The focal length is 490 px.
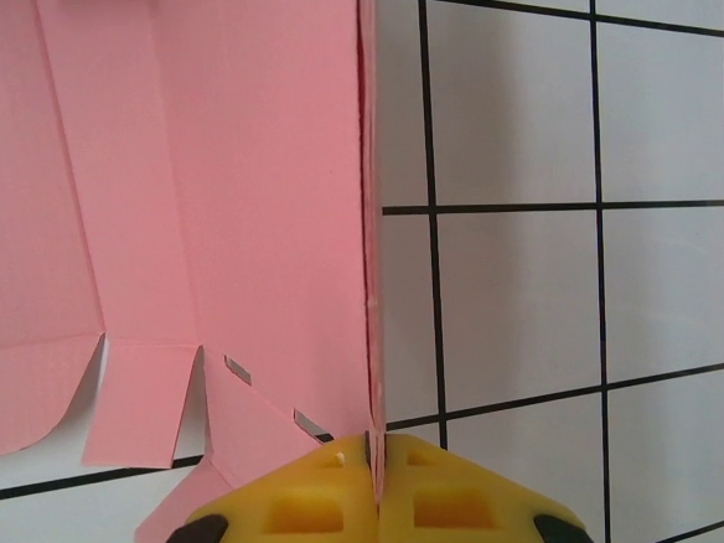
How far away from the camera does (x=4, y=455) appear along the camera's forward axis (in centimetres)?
17.8

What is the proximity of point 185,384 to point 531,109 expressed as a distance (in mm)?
207

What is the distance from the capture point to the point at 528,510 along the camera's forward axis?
0.204ft

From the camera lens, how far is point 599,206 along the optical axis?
263mm

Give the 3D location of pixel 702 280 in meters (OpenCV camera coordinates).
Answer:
(0.203, 0.006, 0.287)

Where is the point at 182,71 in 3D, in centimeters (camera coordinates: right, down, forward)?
(-5.6, -6.2, 15.4)

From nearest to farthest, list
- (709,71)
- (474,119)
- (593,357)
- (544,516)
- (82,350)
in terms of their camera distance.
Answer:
(544,516) → (82,350) → (474,119) → (593,357) → (709,71)

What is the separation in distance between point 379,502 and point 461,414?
183mm

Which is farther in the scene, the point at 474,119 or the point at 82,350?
the point at 474,119

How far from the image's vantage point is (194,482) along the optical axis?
0.645ft

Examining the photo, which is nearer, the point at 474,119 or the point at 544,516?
the point at 544,516

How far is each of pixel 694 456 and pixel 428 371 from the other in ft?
0.624

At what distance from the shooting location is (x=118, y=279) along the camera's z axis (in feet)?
0.585

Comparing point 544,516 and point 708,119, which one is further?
point 708,119

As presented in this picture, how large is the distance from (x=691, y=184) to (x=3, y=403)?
0.352m

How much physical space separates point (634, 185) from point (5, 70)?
290 millimetres

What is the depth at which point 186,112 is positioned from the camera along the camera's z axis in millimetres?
157

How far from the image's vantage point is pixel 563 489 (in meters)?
0.258

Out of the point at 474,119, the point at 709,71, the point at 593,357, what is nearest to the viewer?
the point at 474,119

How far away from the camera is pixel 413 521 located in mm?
62

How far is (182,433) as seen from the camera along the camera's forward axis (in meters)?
0.197

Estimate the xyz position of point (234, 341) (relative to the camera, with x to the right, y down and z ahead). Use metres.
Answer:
(-0.041, 0.023, 0.158)

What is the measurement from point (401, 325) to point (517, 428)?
8.6 centimetres
